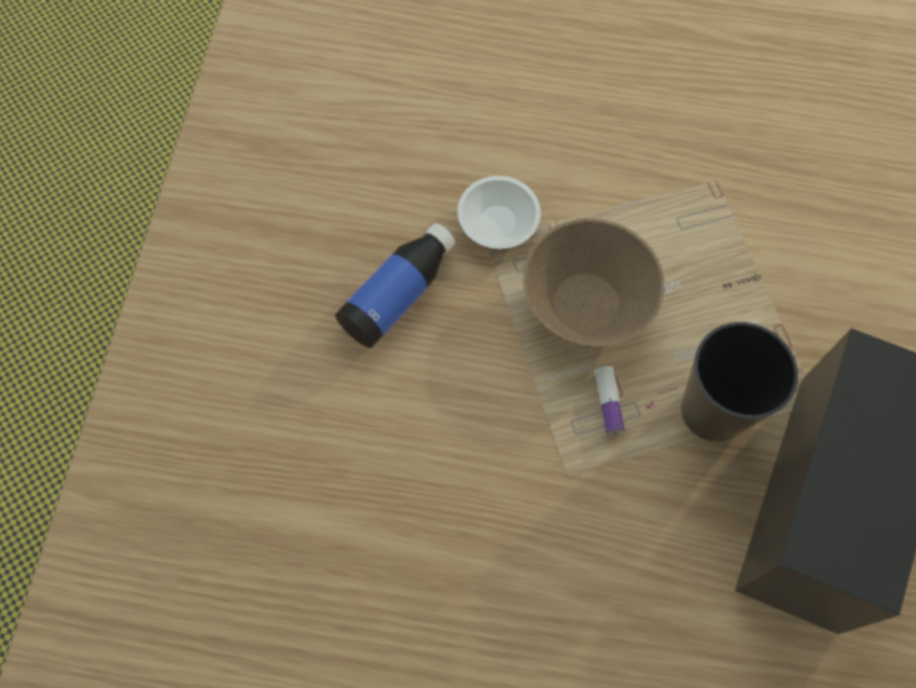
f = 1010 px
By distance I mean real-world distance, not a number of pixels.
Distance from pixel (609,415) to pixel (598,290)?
140 mm
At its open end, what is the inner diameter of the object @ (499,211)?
76 mm
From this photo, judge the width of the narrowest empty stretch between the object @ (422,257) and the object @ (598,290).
81 mm
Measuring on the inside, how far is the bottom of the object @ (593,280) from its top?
51 mm
